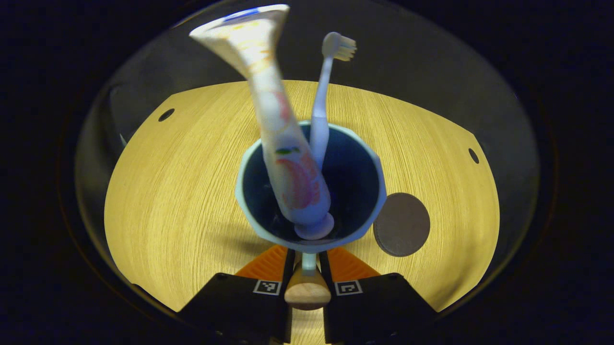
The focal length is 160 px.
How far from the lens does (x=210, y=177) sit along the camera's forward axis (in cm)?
21.3

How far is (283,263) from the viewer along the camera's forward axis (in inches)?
3.52

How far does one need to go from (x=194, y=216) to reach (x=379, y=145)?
341 millimetres

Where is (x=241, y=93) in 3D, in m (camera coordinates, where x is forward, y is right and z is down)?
(0.314, -0.166, -0.241)

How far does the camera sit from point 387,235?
174mm

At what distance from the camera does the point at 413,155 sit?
0.251 metres

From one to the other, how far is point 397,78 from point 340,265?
15.28 inches

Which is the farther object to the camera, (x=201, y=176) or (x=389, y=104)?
(x=389, y=104)

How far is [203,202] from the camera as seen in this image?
19.2 centimetres

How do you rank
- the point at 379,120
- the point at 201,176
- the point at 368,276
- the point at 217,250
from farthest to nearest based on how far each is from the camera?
the point at 379,120 > the point at 201,176 > the point at 217,250 > the point at 368,276

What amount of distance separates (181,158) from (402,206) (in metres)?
0.400

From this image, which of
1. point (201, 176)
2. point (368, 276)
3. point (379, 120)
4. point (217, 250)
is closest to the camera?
point (368, 276)

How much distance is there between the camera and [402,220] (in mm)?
185

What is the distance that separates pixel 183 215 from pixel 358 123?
0.367 meters

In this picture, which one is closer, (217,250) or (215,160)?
(217,250)

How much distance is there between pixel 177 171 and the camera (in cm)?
21.2

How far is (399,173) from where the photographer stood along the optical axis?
0.228 metres

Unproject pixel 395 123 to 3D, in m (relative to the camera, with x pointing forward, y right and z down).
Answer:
(0.288, 0.203, -0.136)

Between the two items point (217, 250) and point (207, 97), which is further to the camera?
point (207, 97)

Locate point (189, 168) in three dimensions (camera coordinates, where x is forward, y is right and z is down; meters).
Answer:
(0.216, -0.210, -0.014)

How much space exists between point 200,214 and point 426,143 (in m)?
0.477

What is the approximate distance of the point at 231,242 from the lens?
166mm

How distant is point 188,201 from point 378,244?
0.955 ft
